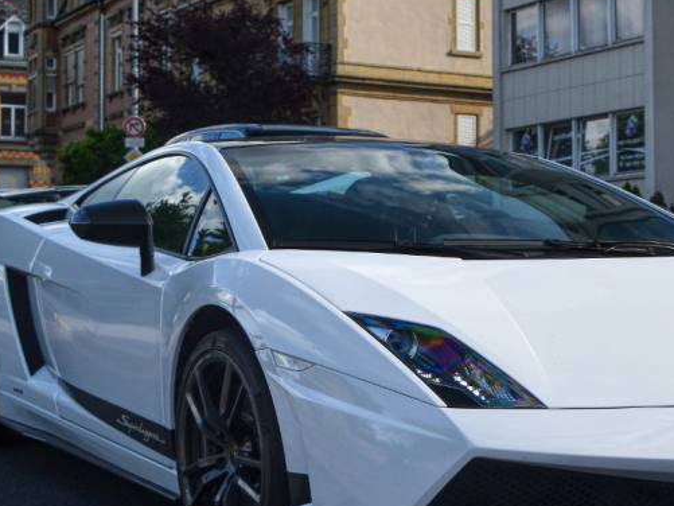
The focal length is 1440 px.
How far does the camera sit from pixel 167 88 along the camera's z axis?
3350 centimetres

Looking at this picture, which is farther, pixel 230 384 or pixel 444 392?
pixel 230 384

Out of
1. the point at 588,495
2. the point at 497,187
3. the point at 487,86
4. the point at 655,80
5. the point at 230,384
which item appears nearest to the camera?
the point at 588,495

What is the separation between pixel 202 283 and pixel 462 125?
1494 inches

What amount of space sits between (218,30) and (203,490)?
98.6ft

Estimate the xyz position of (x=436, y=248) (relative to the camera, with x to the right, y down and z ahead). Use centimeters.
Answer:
(29, -1, 418)

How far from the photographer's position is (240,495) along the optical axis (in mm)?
4013

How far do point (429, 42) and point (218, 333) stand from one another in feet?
125

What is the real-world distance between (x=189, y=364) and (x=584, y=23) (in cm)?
2629

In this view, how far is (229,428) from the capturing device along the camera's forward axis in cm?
406

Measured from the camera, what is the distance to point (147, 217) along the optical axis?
4.69 m

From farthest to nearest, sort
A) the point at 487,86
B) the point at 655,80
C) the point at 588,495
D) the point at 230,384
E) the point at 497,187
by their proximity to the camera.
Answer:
1. the point at 487,86
2. the point at 655,80
3. the point at 497,187
4. the point at 230,384
5. the point at 588,495

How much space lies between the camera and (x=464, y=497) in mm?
3303

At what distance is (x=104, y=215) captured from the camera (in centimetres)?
466

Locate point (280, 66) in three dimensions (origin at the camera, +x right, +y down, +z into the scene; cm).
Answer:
(-130, -435, 3412)

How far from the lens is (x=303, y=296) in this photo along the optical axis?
3.77m

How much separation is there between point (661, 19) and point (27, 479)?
22790 mm

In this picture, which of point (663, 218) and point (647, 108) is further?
point (647, 108)

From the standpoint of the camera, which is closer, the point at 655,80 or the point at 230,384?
the point at 230,384

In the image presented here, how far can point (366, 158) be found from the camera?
493 cm

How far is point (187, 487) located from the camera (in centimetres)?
428

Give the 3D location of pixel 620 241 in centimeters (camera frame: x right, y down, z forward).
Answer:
(89, -4, 448)

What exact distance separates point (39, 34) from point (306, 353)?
64063 millimetres
